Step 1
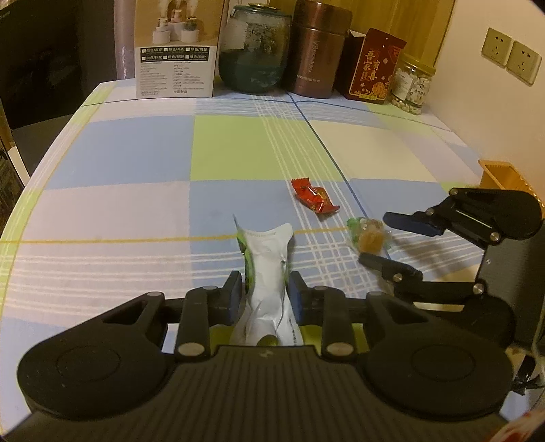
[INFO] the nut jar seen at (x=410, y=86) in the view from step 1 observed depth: 47.8 centimeters.
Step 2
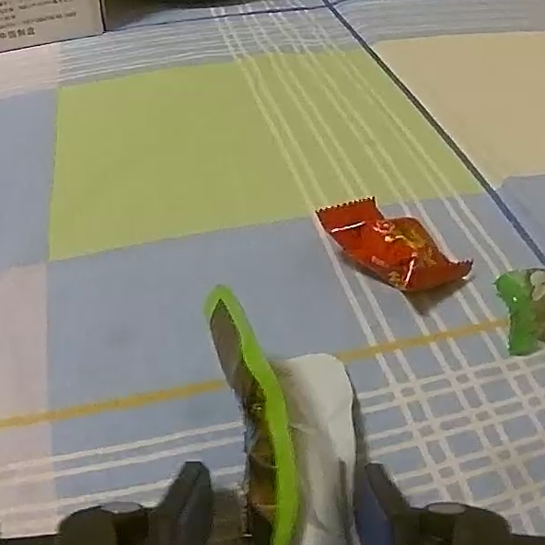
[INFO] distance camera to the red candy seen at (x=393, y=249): 22.5 centimeters.
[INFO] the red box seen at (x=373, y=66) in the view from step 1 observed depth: 42.9 centimeters.
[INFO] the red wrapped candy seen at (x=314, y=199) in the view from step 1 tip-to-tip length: 5.4 centimeters.
